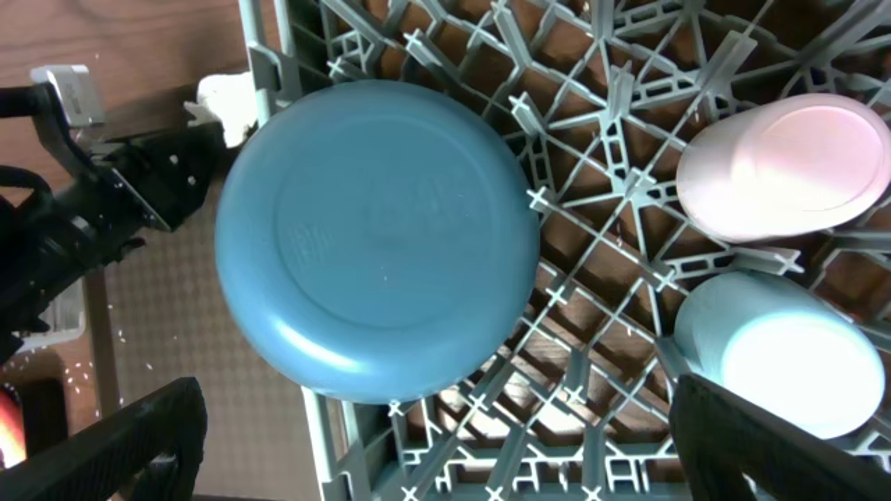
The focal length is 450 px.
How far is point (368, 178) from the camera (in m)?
0.246
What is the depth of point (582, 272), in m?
0.318
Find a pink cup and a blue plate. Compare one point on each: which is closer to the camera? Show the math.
Pink cup: at (784, 169), depth ≈ 19.0 cm
Blue plate: at (379, 221), depth ≈ 24.4 cm
Depths: 19.0 < 24.4
Closer: pink cup
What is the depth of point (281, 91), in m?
0.308
